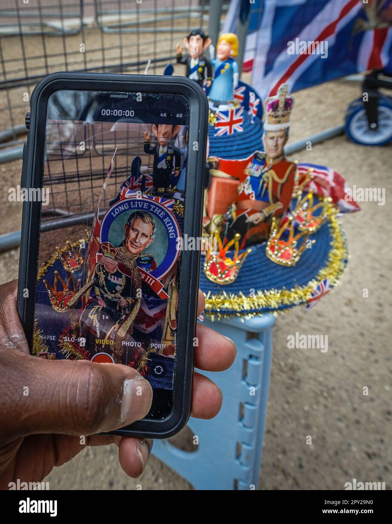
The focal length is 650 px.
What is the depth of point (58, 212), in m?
0.274
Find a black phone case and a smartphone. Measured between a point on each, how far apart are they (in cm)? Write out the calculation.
Black phone case: at (190, 221), depth ≈ 26.5 cm
Smartphone: at (117, 229), depth ≈ 27.1 cm
Difference in the image plane ≈ 3.1 cm
Depth difference = 27.1 - 26.5 = 0.6 cm
Straight-line distance = √(difference in the image plane² + depth difference²) = √(3.1² + 0.6²) = 3.2 cm
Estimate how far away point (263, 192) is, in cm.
32.9
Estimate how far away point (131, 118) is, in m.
0.264
